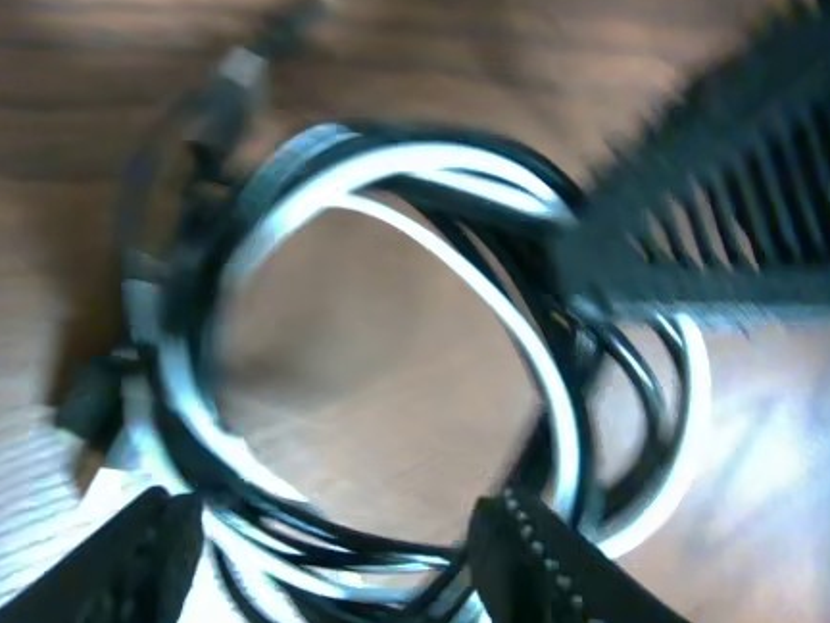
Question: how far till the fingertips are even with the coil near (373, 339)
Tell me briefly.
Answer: About 11.2 cm along the axis.

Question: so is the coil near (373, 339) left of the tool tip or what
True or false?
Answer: False

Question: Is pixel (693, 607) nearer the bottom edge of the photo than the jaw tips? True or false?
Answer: True.

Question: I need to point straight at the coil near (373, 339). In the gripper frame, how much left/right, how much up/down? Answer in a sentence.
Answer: Shift 1.2 cm to the right and 3.1 cm down.

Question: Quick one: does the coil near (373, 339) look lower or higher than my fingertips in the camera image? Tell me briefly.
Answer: In the camera image, the coil near (373, 339) appears higher than the fingertips.

